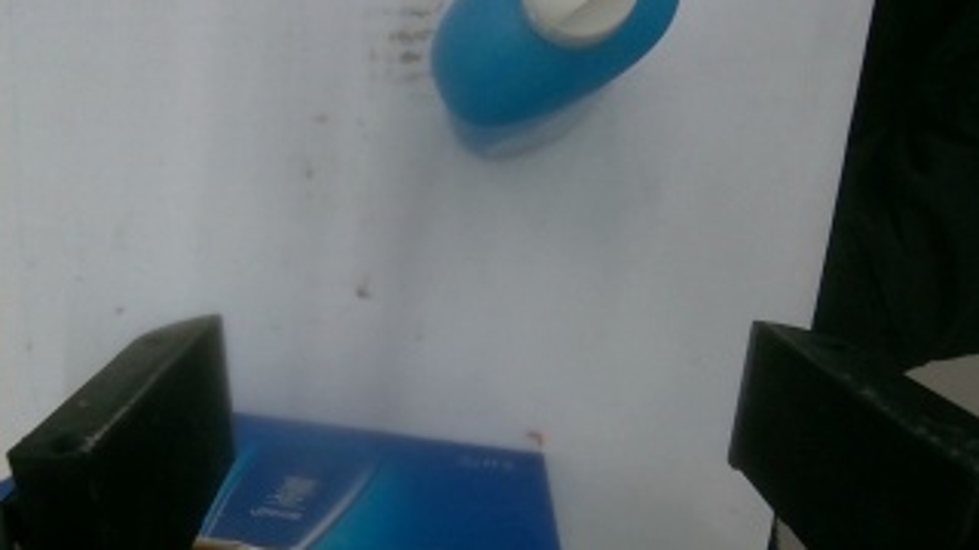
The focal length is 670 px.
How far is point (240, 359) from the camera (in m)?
0.414
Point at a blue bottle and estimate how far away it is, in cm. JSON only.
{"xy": [549, 29], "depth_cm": 19.0}
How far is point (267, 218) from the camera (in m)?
0.396
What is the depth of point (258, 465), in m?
0.339
